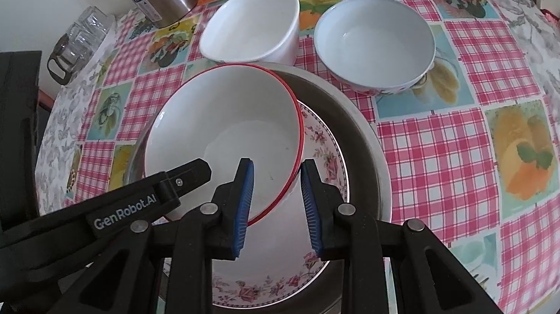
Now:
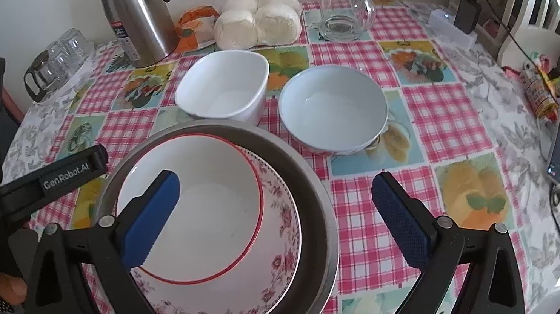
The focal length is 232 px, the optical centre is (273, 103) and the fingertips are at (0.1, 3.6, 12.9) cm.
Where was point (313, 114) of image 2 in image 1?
[354, 49]
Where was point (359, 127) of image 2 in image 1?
[406, 62]
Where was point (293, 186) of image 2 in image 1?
[338, 130]
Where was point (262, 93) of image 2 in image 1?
[294, 30]
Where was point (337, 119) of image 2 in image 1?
[381, 53]
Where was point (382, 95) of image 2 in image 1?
[426, 26]
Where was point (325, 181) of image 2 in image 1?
[372, 123]
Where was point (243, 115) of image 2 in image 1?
[277, 55]
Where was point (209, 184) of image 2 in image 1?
[246, 122]
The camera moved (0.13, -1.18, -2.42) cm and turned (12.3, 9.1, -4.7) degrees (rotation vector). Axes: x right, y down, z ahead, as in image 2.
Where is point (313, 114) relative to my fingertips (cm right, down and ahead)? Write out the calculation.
Same point in image 1: (354, 49)
Lens distortion: small
Without the rotation = (354, 49) rotated by (-12.3, -9.1, 4.7) degrees = (315, 106)
Parallax in y = 106 - 114 = -8 px, too small to triangulate
Estimated depth ≈ 25.9 cm
Right of the camera = (x - centre x) · depth / focal length = (313 - 273) · 25.9 / 232 = 4.5 cm
Down from the camera = (y - centre y) · depth / focal length = (114 - 103) · 25.9 / 232 = 1.2 cm
Offset = (right, down, depth) - fingertips = (4.5, 1.2, 25.9) - (0.1, 3.6, 12.9) = (4.4, -2.4, 13.0) cm
Between the fingers? no
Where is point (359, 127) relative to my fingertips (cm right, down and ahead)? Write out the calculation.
Same point in image 1: (406, 62)
Lens distortion: too large to triangulate
Estimated depth ≈ 23.4 cm
Right of the camera ≈ 9.2 cm
Down from the camera ≈ 2.5 cm
Offset = (right, down, depth) - fingertips = (9.2, 2.5, 23.4) - (0.1, 3.6, 12.9) = (9.1, -1.1, 10.5) cm
Between the fingers? no
